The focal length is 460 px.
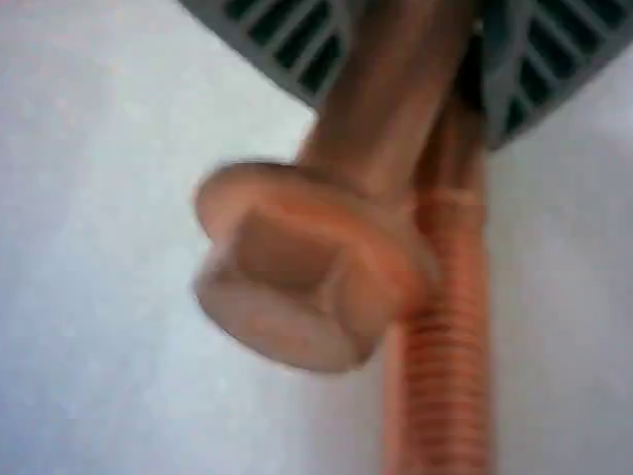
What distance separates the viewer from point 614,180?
12.3cm

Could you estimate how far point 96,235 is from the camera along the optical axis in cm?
13.2

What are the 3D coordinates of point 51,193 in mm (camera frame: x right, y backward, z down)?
(-70, -123, -12)

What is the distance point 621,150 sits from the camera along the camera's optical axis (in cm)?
11.8

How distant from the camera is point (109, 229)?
13.0 cm

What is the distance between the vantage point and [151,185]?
122 mm

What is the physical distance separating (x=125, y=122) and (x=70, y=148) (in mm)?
17

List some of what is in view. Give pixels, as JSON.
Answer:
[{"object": "bolt", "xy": [303, 279]}]

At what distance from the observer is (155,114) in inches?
4.32

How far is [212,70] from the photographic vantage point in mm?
104

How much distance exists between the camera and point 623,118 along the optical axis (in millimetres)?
113

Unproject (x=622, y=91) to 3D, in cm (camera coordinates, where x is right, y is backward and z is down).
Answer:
(7.1, -10.9, -3.4)
